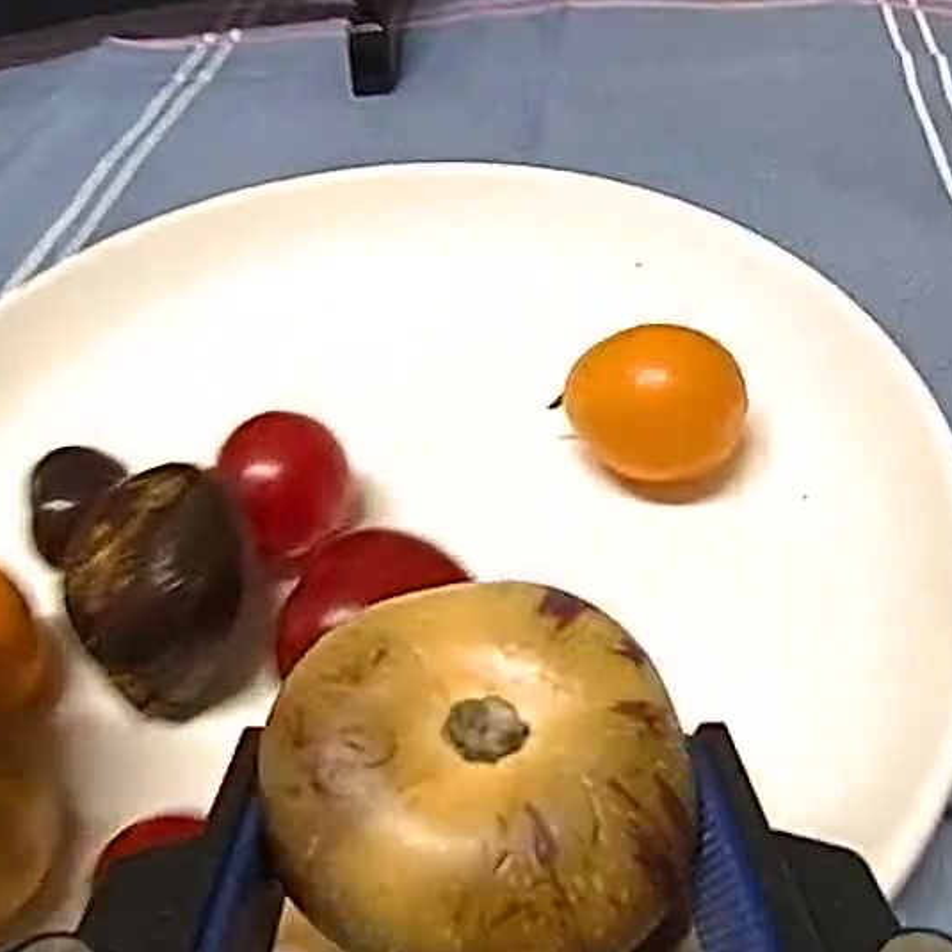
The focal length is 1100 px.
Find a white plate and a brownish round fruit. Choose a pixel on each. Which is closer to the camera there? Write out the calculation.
White plate: pixel (808, 605), depth ≈ 21.0 cm
Brownish round fruit: pixel (472, 758), depth ≈ 10.1 cm
Comparison: 10.1 < 21.0
Closer to the camera: brownish round fruit
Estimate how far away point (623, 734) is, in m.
0.103
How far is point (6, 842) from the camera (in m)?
0.165
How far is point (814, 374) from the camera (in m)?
0.236
